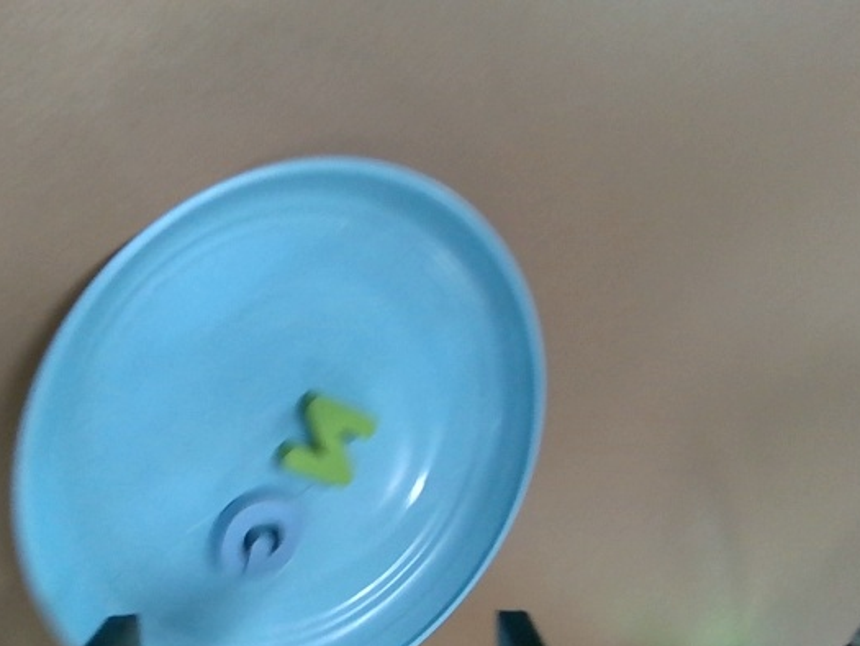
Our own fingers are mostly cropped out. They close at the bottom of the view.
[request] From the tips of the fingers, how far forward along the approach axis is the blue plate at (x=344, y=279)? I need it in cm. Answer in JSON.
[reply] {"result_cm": 7.4}
